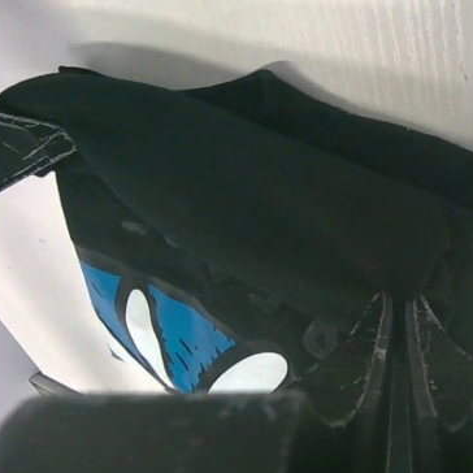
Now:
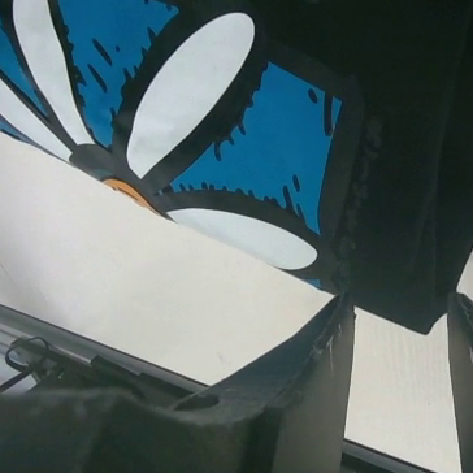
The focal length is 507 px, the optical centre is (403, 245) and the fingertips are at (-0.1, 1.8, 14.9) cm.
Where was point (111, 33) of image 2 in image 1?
[191, 337]
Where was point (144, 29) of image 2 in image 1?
[213, 346]
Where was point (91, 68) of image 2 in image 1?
[178, 355]
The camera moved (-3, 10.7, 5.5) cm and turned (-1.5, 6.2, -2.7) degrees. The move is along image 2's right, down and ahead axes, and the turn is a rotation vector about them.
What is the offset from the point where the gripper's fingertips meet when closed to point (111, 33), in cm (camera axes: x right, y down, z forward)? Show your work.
In image 1: (191, 337)
Lens distortion: small
Corrected for the turn = (191, 337) rotated by (1.5, -6.2, 2.7) degrees = (120, 316)
Parallax in y = 316 − 33 = 283 px
Pixels from centre = 316 − 245 = 71 px
Depth = (focal length × move down − pixels from centre × move ahead) ÷ parallax = (507 × 10.7 − 71 × 5.5) ÷ 283 = (5424.9 − 390.5) ÷ 283 = 5034.4 ÷ 283 = 17.8 cm
Right of the camera ≈ -10.4 cm
Down from the camera ≈ -7.6 cm
From the fingertips = (right, down, depth) − fingertips = (-10.4, -7.6, 17.8) − (-0.1, 1.8, 14.9) = (-10.3, -9.4, 2.9) cm
Between the fingers? no
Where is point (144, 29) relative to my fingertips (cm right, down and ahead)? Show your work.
In image 1: (213, 346)
Lens distortion: small
Corrected for the turn = (213, 346) rotated by (1.5, -6.2, 2.7) degrees = (144, 326)
Parallax in y = 326 − 29 = 297 px
Pixels from centre = 326 − 245 = 81 px
Depth = (focal length × move down − pixels from centre × move ahead) ÷ parallax = (507 × 10.7 − 81 × 5.5) ÷ 297 = (5424.9 − 445.5) ÷ 297 = 4979.4 ÷ 297 = 16.8 cm
Right of the camera = (x − centre x) × depth ÷ focal length = (144 − 403) × 16.8 ÷ 507 = -8.6 cm
Down from the camera = (y − centre y) × depth ÷ focal length = (29 − 245) × 16.8 ÷ 507 = -7.2 cm
From the fingertips = (right, down, depth) − fingertips = (-8.6, -7.2, 16.8) − (-0.1, 1.8, 14.9) = (-8.5, -9.0, 1.9) cm
Between the fingers? no
